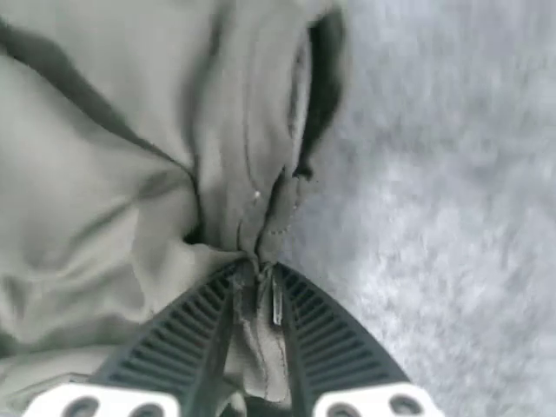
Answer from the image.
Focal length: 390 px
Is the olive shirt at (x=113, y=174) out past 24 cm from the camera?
nope
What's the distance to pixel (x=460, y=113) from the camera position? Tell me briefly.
Roughly 14.6 cm.
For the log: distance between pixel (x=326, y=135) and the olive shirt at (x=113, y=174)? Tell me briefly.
That's roughly 7.8 cm.
